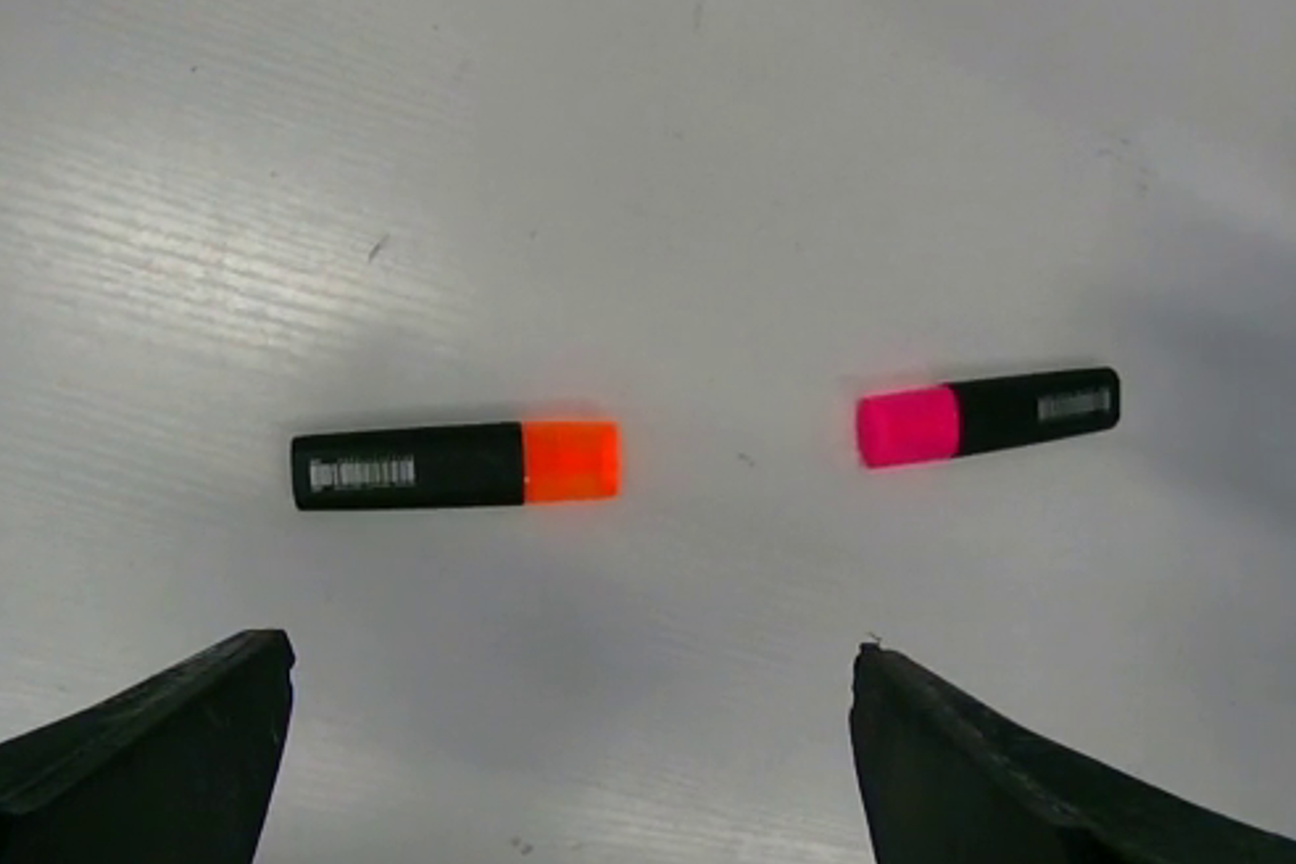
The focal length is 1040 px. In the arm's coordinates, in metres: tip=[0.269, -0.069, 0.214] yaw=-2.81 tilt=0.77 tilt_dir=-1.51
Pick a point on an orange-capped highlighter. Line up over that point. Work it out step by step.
Orange-capped highlighter: at (462, 464)
Where the gripper would land: (437, 514)
Gap right in the picture ≈ 0.009 m
Gap up in the picture ≈ 0.016 m
Picture right, in the arm's axes = (cos(yaw), sin(yaw)) = (cos(-2.81), sin(-2.81)) = (-0.946, -0.326)
Picture up, in the arm's axes = (-sin(yaw), cos(yaw)) = (0.326, -0.946)
Move = gap right × picture right + gap up × picture up = 0.009 × (-0.946, -0.326) + 0.016 × (0.326, -0.946) = (-0.003, -0.018) m
Target = tip + move = (0.269, -0.069) + (-0.003, -0.018) = (0.266, -0.087) m
Distance to move = √((-0.003)² + (-0.018)²) = 0.018 m
Lined up before the move (within 0.02 m)? 0.018 < 0.02, so yes
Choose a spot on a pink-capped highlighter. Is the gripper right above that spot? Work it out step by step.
Pink-capped highlighter: at (978, 417)
Where the gripper would land: (437, 514)
Gap right in the picture ≈ 0.192 m
Gap up in the picture ≈ 0.032 m
Picture right, in the arm's axes = (cos(yaw), sin(yaw)) = (cos(-2.81), sin(-2.81)) = (-0.946, -0.326)
Picture up, in the arm's axes = (-sin(yaw), cos(yaw)) = (0.326, -0.946)
Move = gap right × picture right + gap up × picture up = 0.192 × (-0.946, -0.326) + 0.032 × (0.326, -0.946) = (-0.171, -0.093) m
Target = tip + move = (0.269, -0.069) + (-0.171, -0.093) = (0.098, -0.162) m
Distance to move = √((-0.171)² + (-0.093)²) = 0.195 m
Lined up (within 0.02 m)? 0.195 ≥ 0.02, so no
